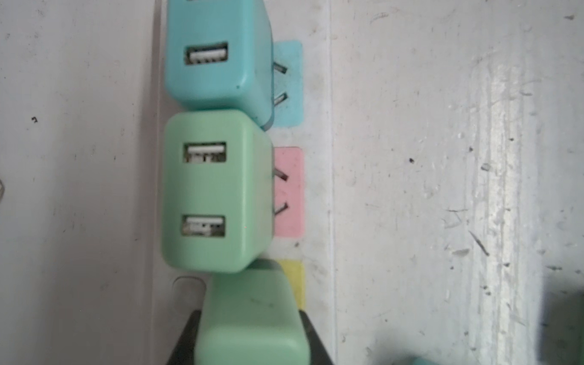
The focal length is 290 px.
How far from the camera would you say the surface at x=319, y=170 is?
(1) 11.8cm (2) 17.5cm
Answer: 1
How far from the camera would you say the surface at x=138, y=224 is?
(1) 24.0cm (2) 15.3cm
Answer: 2
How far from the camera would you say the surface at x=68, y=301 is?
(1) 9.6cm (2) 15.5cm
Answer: 2
